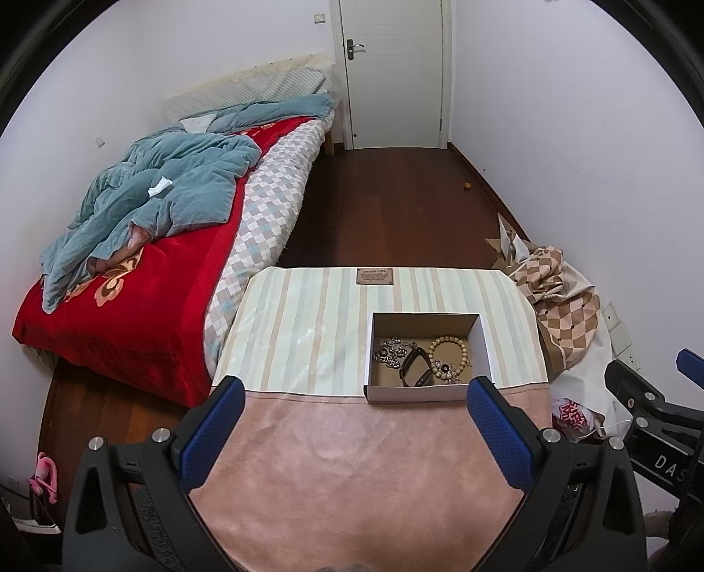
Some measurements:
Tell me how far into the scene the bed located at 132,308 sits, measured from the camera. [mm] Digits only. 475
Tell me how far into the scene the white door located at 394,75 sits, measured from the camera. [mm] Digits only. 1598
Tell me how far into the scene the dark wood floor located at 396,207 sits, measured from the camera. [mm] Digits only. 1510
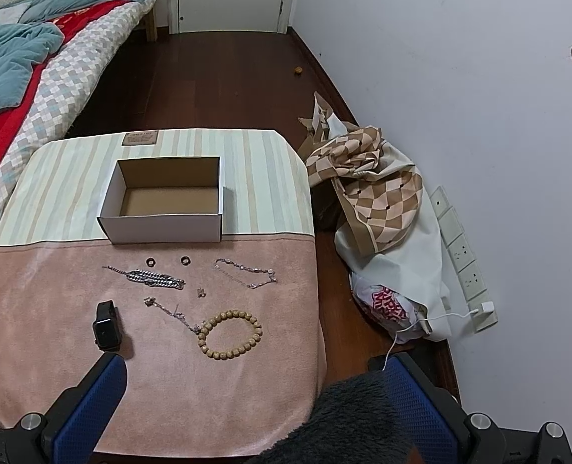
Tell me how far into the scene the empty box located at 162,227 sits, measured from the camera. [mm] Digits only. 419
Tell me how far into the scene the spot at 389,36 sits, measured from the camera. [mm] Digits only. 1000
Tell me how far into the scene the spot at 116,247 sits, measured from the camera. [mm] Digits only. 432
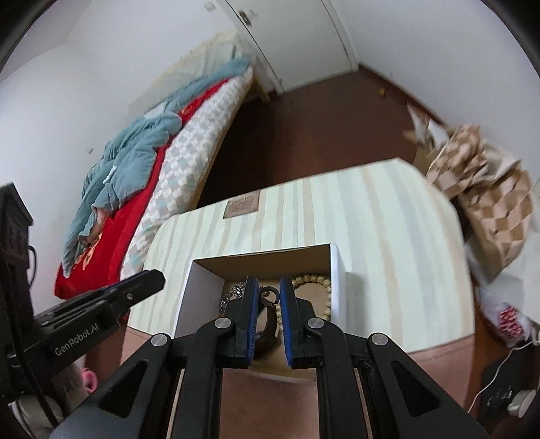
Tell me how far into the scene the striped table located at 388,220 sits, measured from the camera. [mm] Digits only. 231
Tell me how far into the scene the open white box located at 199,297 sits, measured from the camera. [mm] Digits only. 250
Tell me how far into the scene the spot at 113,324 sits, measured from the camera. [mm] Digits only. 84
